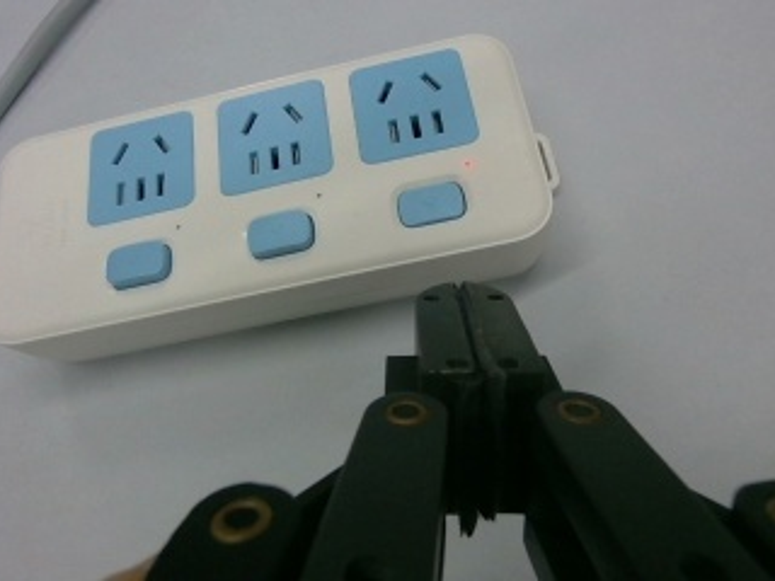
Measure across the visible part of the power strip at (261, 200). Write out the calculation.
Actual size: about 7.4 cm
Endpoints: (239, 88), (285, 319)
Size in the image = sqrt((285 - 239)^2 + (319 - 88)^2) = 236 px
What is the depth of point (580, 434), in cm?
6.7
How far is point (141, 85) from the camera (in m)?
0.210
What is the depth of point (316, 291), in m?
0.147
